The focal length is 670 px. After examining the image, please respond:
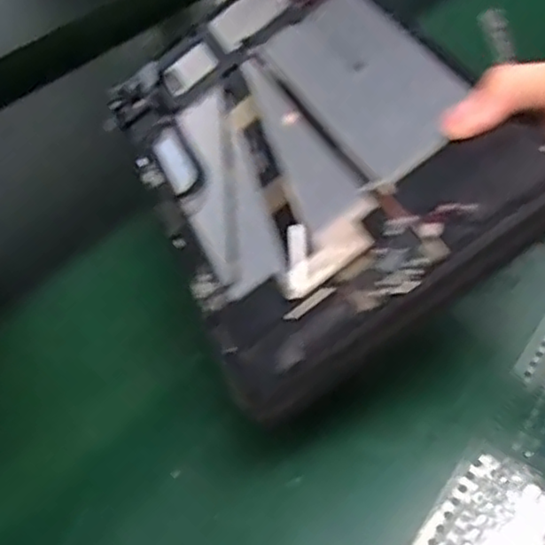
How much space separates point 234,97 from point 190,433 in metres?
0.174

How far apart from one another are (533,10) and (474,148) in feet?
1.476

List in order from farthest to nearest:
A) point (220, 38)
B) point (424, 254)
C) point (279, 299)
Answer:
point (220, 38) → point (279, 299) → point (424, 254)

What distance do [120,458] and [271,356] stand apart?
10.3 cm

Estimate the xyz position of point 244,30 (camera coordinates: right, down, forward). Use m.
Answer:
(-0.015, -0.133, 0.379)

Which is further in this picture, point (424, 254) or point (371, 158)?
point (371, 158)

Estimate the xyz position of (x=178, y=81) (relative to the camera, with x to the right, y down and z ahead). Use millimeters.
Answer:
(-53, -109, 391)

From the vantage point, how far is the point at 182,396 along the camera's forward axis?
1.079 ft

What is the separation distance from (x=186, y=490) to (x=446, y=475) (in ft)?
0.386

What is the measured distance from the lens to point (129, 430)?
324 mm

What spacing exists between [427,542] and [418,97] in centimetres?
19.0

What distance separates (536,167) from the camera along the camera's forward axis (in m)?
0.244

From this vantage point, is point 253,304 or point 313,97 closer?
point 253,304

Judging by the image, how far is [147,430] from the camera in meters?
0.321

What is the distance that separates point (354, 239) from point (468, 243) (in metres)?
0.046

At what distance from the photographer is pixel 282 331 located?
26.6 cm

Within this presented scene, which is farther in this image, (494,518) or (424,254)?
(494,518)

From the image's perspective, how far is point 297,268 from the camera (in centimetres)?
28.0

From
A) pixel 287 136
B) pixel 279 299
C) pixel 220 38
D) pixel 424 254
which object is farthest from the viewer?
pixel 220 38

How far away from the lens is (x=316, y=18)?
1.151ft

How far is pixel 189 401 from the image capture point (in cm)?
32.6

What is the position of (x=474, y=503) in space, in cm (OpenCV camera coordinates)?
(8.8, 10.0, 28.5)

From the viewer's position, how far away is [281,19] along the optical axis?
367 mm
